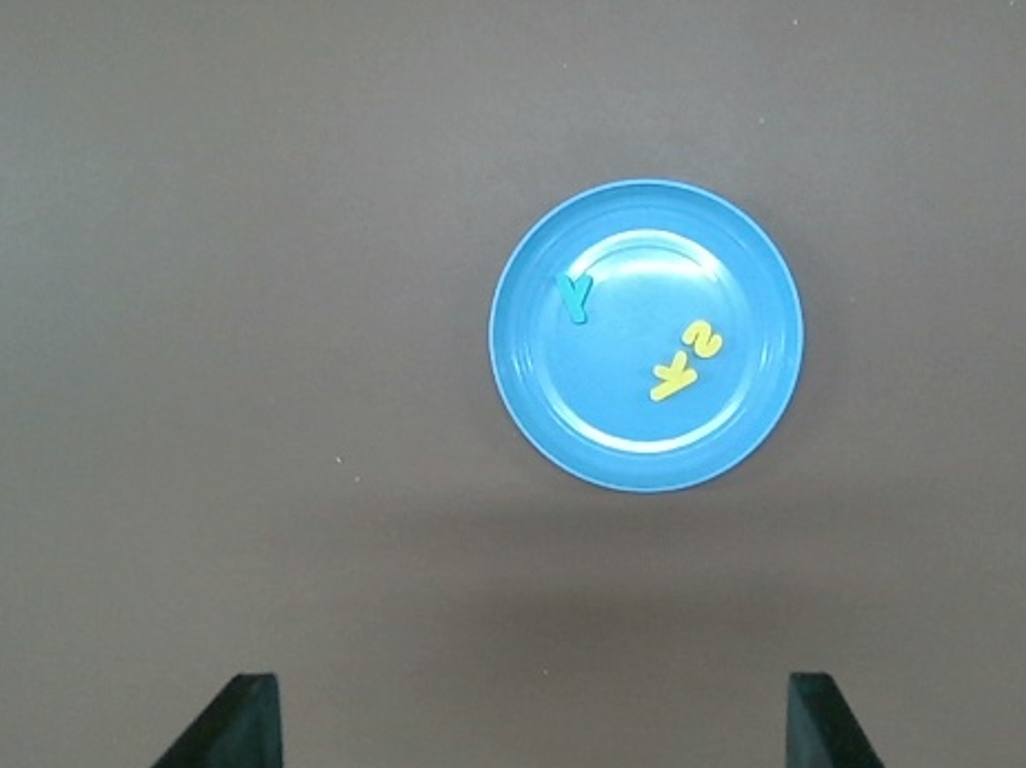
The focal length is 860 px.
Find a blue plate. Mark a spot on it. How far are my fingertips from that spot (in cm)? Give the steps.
Where the fingertips would meet: at (536, 692), depth ≈ 16.4 cm
Blue plate: at (627, 436), depth ≈ 56.3 cm
Forward = object depth − fingertip depth = 56.3 − 16.4 = 39.9 cm
Right of the fingertips ≈ 3.4 cm
Down from the fingertips ≈ -1.7 cm
Total distance = √(forward² + right² + down²) = √(39.9² + 3.4² + (-1.7)²) = 40.1 cm
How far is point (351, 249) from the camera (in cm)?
57.3
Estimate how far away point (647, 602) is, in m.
0.578
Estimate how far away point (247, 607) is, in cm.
59.2
